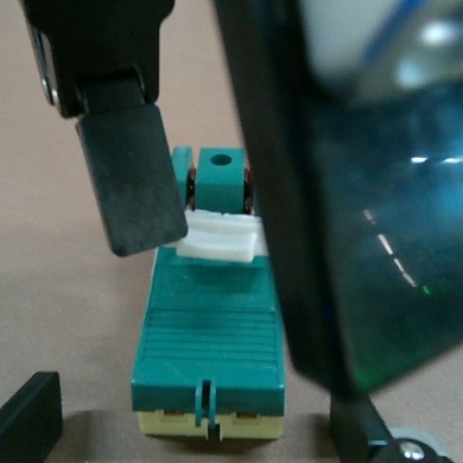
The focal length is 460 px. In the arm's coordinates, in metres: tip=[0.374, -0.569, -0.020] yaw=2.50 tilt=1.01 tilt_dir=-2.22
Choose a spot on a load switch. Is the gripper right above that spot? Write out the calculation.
Load switch: pixel (209, 334)
Where the gripper would land: (195, 399)
Gap right in the image: about 0.006 m
Gap up in the image: about -0.002 m
Image right, in the arm's axes = (cos(yaw), sin(yaw)) = (cos(2.50), sin(2.50)) = (-0.801, 0.598)
Image up, in the arm's axes = (-sin(yaw), cos(yaw)) = (-0.598, -0.801)
Move = gap right * image right + gap up * image up = 0.006 * (-0.801, 0.598) + (-0.002) * (-0.598, -0.801) = (-0.004, 0.005) m
New position = tip + move = (0.374, -0.569) + (-0.004, 0.005) = (0.370, -0.564) m
Length of the move = sqrt((-0.004)^2 + 0.005^2) = 0.006 m
Lined up (within 0.02 m)? 0.006 < 0.02, so yes
